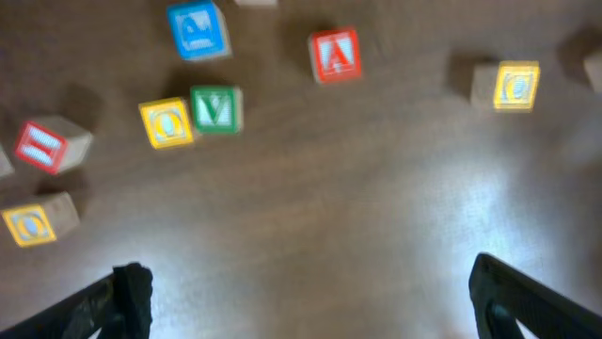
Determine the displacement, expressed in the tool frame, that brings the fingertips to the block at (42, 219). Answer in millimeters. Go 198 mm left, 64 mm down and 121 mm forward.
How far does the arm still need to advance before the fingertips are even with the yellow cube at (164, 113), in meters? 0.139 m more.
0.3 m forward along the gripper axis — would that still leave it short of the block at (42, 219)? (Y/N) N
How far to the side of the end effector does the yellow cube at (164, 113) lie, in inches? I'd say 3.8 in left.
